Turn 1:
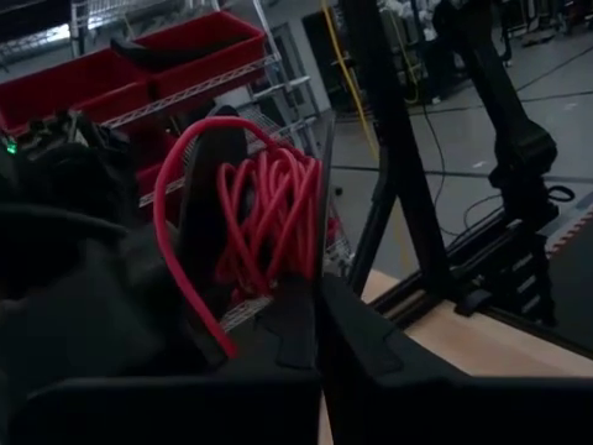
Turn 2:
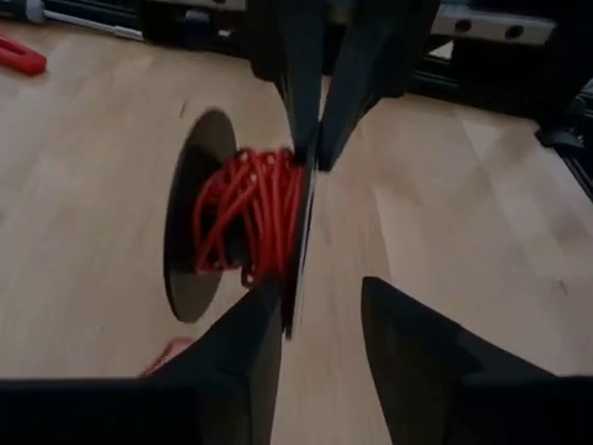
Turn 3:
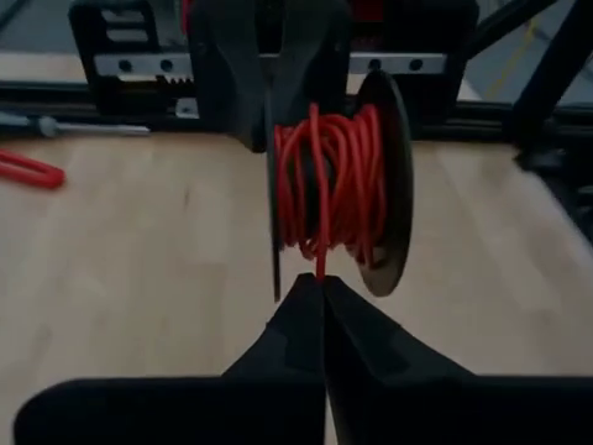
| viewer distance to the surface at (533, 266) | 38.7 centimeters |
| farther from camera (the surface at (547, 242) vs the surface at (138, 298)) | The surface at (547, 242) |
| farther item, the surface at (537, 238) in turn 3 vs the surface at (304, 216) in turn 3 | The surface at (537, 238) in turn 3 |
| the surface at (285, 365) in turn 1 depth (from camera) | 6.1 centimeters |
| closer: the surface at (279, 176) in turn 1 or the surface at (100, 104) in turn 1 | The surface at (279, 176) in turn 1 |
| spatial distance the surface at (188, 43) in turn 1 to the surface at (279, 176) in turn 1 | 187.8 centimeters |
